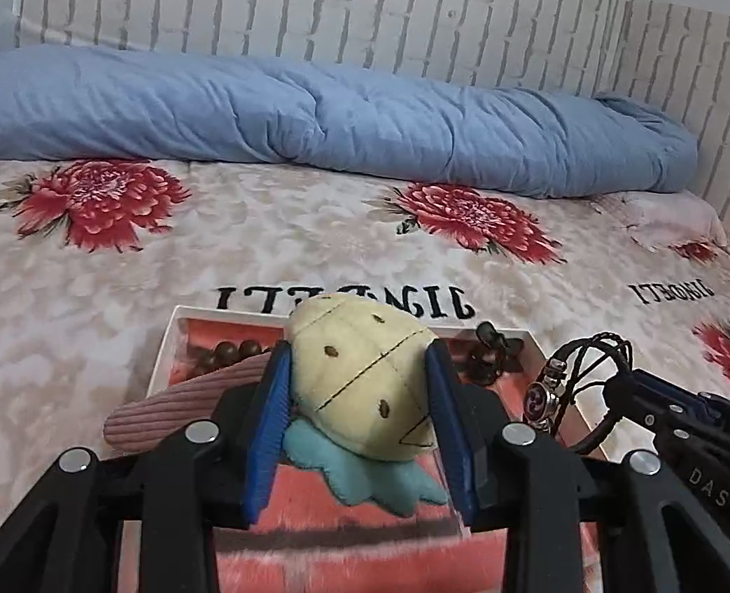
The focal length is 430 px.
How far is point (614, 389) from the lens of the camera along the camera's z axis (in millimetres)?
187

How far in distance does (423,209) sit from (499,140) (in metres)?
0.252

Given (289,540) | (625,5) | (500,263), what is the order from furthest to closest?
(625,5)
(500,263)
(289,540)

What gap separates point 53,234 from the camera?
407 millimetres

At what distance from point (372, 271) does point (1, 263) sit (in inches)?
16.88

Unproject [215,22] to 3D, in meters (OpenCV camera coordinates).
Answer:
(-0.369, -0.659, 0.853)

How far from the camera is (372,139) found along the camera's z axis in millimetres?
703

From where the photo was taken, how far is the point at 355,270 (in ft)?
1.596

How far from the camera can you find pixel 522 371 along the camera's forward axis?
0.406 m

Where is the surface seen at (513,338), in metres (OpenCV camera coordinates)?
(0.135, 0.041, 0.380)

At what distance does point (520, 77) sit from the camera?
44.56 inches

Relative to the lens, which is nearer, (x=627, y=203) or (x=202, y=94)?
(x=202, y=94)

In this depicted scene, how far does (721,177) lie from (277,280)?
1159mm

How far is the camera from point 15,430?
22.2 centimetres

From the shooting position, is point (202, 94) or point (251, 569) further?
point (202, 94)

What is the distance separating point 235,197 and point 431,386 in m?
0.531

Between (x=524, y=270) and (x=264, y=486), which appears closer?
(x=264, y=486)

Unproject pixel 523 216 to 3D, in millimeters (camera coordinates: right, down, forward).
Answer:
(290, -141, 740)

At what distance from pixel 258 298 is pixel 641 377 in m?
0.337

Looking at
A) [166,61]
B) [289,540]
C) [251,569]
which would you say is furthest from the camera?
[166,61]

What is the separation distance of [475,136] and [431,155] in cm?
10.8

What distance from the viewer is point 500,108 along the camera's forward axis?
833mm

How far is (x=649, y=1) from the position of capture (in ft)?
3.039
